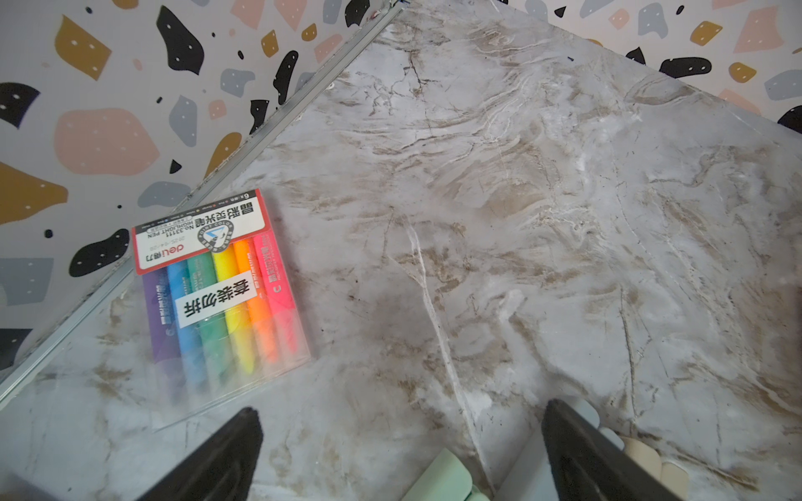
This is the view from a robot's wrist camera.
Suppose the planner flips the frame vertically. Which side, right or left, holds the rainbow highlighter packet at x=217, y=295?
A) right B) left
B) left
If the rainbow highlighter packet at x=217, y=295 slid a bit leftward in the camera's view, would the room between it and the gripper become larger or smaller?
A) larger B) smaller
A) larger
